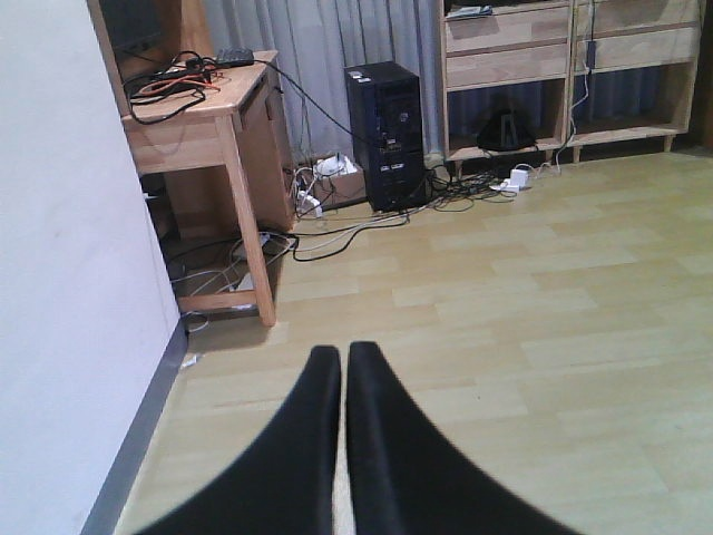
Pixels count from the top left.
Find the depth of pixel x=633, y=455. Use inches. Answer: 47.0 inches
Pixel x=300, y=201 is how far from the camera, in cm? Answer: 264.0 centimetres
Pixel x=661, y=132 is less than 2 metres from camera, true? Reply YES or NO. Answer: NO
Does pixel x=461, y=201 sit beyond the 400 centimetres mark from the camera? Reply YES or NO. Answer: NO
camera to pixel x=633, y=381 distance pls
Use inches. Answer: 54.9 inches
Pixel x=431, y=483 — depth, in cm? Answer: 6.8 centimetres
